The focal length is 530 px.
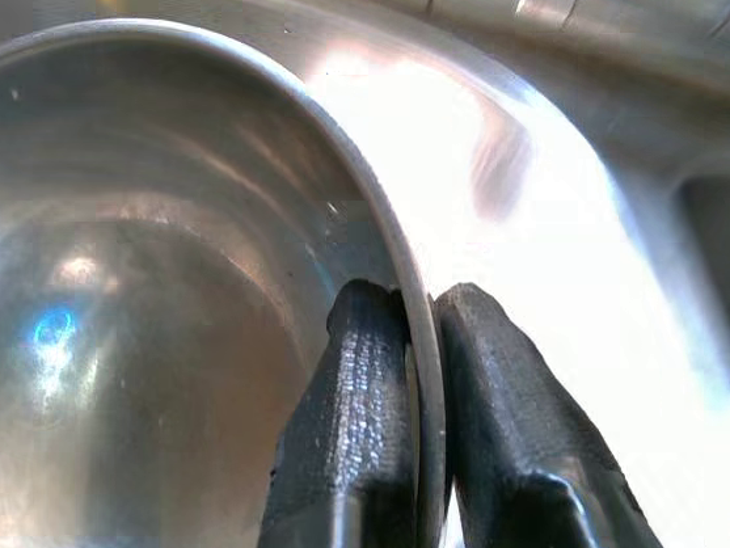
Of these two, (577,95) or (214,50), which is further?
(577,95)

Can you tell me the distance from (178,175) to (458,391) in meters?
0.093

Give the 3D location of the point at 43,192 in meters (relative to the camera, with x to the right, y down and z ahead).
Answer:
(-0.085, -0.022, 0.141)

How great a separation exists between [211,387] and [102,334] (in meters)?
0.035

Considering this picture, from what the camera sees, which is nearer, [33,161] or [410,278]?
[410,278]

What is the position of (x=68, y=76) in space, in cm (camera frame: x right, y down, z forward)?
(-6.9, -4.6, 12.2)

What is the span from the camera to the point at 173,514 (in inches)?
4.62

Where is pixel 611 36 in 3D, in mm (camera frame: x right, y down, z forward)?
(126, -122, 265)

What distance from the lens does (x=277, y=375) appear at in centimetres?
11.9

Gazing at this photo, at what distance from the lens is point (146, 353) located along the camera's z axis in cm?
13.1

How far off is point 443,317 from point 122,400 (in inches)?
3.44

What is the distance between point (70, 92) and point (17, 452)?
0.087 m

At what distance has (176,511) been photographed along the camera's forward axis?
11.7 centimetres

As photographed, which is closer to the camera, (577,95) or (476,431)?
(476,431)

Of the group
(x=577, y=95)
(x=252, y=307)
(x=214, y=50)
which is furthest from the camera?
(x=577, y=95)

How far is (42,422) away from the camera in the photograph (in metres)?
0.131

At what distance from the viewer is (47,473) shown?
126 mm

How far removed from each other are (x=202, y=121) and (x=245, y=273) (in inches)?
1.45

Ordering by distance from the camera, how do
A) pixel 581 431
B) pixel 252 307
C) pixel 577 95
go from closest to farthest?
pixel 581 431
pixel 252 307
pixel 577 95

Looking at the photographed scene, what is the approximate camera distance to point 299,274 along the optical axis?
0.122 m

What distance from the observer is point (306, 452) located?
62mm

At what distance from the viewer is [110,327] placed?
0.135 meters

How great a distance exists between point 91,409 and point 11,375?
0.024 meters
